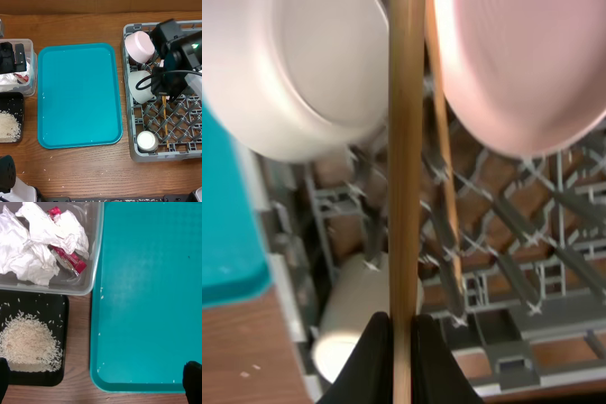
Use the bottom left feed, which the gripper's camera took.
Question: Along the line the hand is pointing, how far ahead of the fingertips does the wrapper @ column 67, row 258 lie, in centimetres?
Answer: The approach-axis offset between the TCP and the wrapper @ column 67, row 258 is 25.8 centimetres.

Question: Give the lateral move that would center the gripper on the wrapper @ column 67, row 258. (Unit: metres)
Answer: Relative to the jaws, the side-to-side position of the wrapper @ column 67, row 258 is 0.054 metres left.

